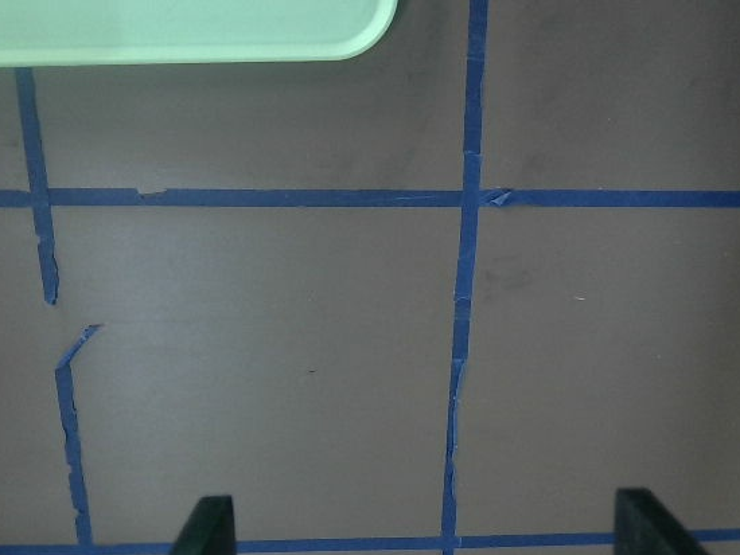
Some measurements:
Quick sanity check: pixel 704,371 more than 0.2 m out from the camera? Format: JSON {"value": true}
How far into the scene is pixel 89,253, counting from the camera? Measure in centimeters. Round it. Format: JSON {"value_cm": 36}
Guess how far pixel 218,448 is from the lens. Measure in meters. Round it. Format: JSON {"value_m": 0.40}
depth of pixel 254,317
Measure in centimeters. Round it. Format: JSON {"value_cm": 38}
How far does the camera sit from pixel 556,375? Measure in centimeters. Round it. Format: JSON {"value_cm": 40}
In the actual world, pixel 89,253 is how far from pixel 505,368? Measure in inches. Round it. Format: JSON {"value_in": 10}
